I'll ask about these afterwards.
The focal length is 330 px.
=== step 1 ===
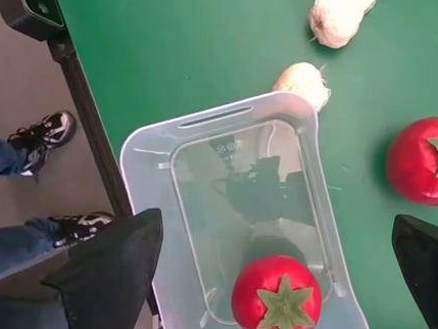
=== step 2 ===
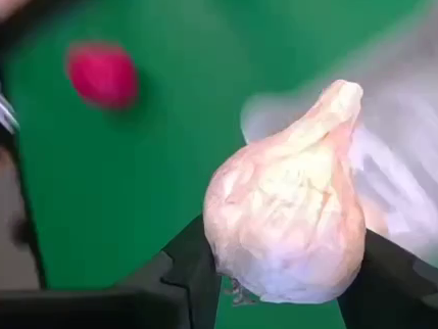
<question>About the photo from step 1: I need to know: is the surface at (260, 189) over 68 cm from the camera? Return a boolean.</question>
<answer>False</answer>
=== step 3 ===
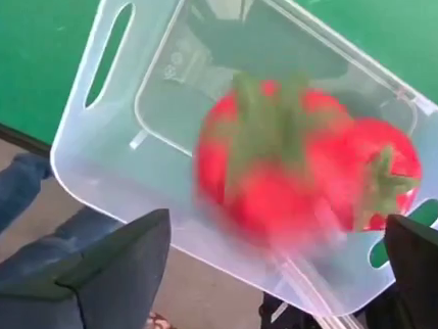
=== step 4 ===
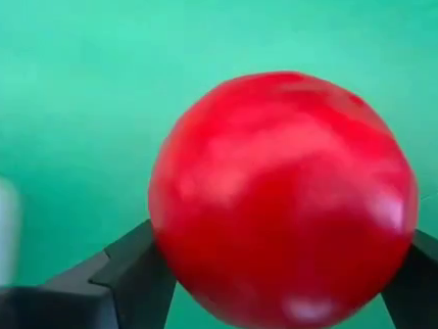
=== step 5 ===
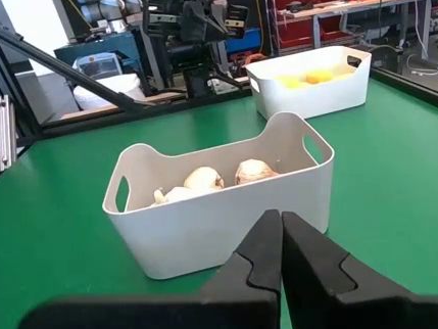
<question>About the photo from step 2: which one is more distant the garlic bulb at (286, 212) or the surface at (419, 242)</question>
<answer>surface at (419, 242)</answer>
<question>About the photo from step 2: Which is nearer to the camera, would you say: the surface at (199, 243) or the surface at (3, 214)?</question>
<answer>surface at (199, 243)</answer>
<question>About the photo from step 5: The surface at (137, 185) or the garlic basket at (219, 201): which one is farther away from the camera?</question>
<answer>surface at (137, 185)</answer>
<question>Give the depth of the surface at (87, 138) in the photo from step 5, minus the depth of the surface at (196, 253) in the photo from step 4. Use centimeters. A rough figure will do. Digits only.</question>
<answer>62</answer>
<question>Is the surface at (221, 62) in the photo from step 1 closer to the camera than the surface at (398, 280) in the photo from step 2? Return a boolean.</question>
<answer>False</answer>
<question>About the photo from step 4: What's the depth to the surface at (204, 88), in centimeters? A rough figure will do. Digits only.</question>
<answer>20</answer>
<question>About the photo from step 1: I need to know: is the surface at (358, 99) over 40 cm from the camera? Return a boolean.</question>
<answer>False</answer>
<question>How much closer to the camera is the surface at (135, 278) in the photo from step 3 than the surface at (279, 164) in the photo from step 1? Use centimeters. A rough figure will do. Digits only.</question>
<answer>22</answer>
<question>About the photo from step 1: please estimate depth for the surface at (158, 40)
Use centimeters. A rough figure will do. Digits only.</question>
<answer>32</answer>
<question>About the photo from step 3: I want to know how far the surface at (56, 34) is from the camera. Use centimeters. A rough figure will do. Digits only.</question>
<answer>23</answer>
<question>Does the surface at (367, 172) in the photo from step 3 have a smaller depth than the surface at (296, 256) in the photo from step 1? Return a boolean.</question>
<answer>True</answer>
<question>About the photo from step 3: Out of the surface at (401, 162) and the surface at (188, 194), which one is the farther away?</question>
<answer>surface at (188, 194)</answer>
